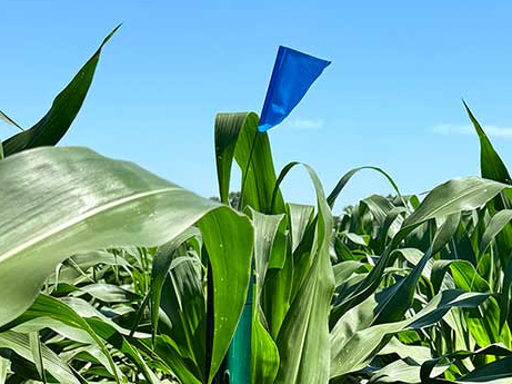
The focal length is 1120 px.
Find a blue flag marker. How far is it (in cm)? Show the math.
Position in the image: (288, 85)
Opposite edges: (260, 130), (307, 53)
Size in the image = √((307 - 260)² + (130 - 53)²) = 90 px
Actual size ≈ 8.5 cm
Distance = focal length × actual size / size in the image = 1120 × 8.5 / 90 = 105.8 cm
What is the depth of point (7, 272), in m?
0.537
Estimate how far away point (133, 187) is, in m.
0.563
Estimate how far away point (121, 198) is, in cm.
55.5
